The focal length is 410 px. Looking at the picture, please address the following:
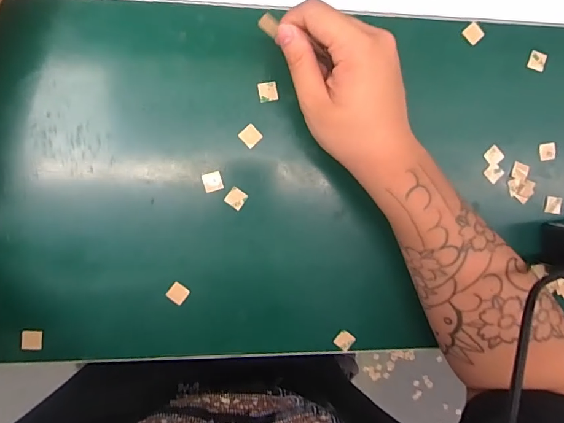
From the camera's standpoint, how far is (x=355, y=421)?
295 millimetres

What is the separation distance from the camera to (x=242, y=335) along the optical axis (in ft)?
1.179

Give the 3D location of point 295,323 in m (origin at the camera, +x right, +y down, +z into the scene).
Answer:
(0.012, 0.100, 0.368)

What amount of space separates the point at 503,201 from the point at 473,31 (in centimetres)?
15.6

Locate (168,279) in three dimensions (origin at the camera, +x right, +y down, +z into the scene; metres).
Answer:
(-0.097, 0.058, 0.349)

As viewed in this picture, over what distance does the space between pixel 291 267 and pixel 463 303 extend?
142 mm

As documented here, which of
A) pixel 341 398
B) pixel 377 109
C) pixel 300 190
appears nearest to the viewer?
pixel 377 109

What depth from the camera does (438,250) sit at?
1.004 ft

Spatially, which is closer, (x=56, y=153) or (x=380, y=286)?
(x=56, y=153)

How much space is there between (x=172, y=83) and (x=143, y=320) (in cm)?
20.1

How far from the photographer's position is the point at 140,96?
1.095ft

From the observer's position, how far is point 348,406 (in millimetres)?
312

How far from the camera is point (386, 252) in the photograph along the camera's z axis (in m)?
0.368

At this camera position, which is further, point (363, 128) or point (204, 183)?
point (204, 183)

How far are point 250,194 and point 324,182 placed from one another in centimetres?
6.5

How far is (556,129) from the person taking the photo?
1.266ft

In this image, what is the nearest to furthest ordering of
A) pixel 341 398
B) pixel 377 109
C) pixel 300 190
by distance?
pixel 377 109
pixel 341 398
pixel 300 190

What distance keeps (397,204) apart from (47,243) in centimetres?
28.2

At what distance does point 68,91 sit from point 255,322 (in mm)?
245

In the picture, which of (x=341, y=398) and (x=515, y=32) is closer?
(x=341, y=398)

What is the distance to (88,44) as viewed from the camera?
32.1 cm

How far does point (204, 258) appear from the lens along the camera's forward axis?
0.352 m

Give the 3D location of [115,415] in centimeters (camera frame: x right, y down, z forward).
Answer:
(-11.3, 13.9, 27.7)
